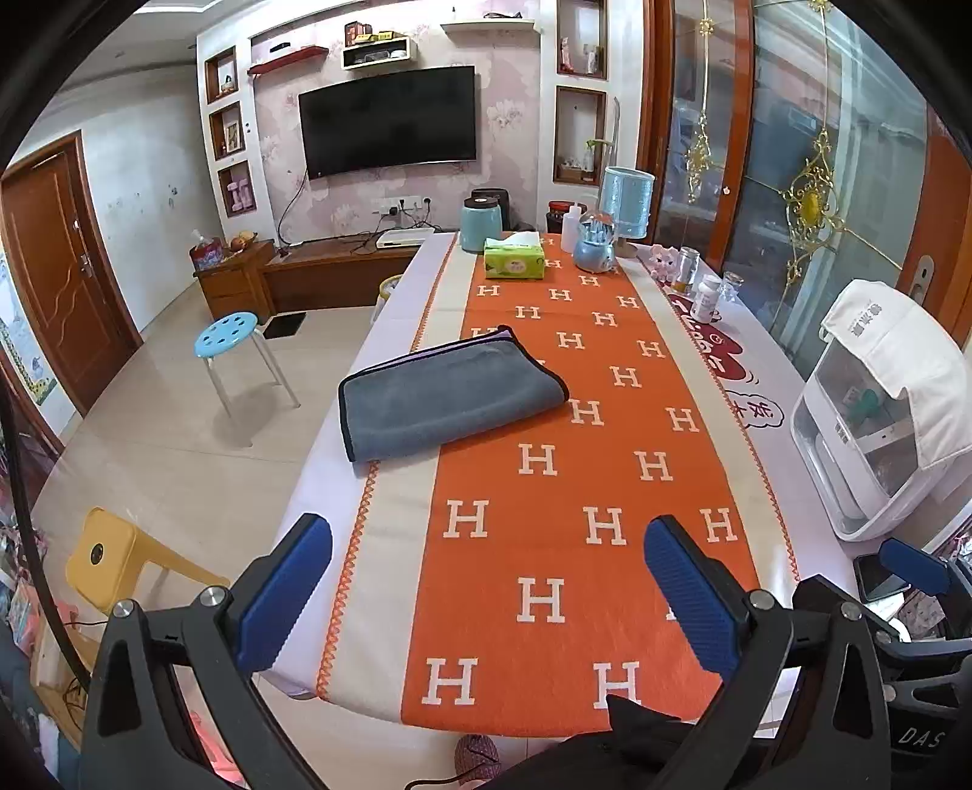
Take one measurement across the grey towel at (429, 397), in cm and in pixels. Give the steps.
Real span ~ 29.6 cm
Edge pixels: (341, 426), (539, 363)
Span in the image = sqrt((539 - 341)**2 + (426 - 363)**2) = 208 px
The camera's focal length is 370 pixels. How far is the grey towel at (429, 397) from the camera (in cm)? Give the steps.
Distance from the camera = focal length * real span / span in the image = 370 * 29.6 / 208 = 52.7 cm
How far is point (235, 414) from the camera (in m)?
1.59
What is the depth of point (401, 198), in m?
2.11
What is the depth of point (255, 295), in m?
2.04
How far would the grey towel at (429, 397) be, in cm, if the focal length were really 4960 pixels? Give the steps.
Distance from the camera = focal length * real span / span in the image = 4960 * 29.6 / 208 = 705.8 cm
